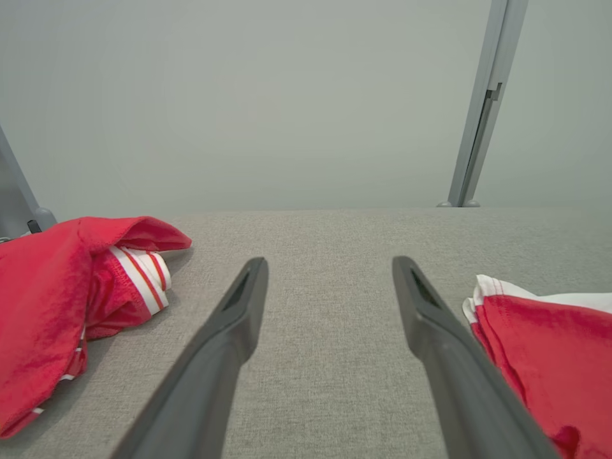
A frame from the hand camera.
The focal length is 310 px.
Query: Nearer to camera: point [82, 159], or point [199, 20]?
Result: point [199, 20]
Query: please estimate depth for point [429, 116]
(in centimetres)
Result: approximately 63.8cm
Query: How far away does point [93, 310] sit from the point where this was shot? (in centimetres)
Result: approximately 23.9cm
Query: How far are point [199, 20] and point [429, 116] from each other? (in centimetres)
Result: approximately 46.8cm
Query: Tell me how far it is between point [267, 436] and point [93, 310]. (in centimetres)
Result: approximately 15.8cm
